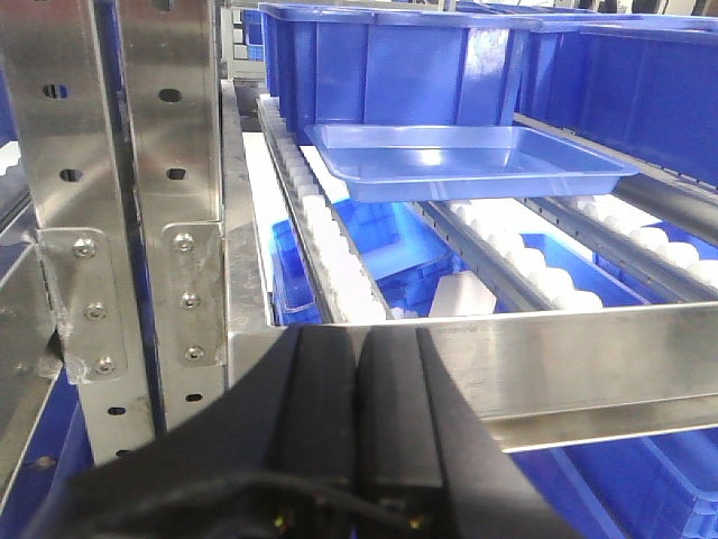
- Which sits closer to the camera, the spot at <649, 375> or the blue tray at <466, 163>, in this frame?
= spot at <649, 375>
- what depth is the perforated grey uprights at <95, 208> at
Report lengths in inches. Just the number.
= 12.7
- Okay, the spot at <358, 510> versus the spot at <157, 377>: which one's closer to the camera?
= spot at <358, 510>
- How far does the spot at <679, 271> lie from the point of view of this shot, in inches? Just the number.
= 18.8
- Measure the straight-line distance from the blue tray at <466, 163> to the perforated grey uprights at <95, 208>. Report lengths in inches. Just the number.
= 17.5
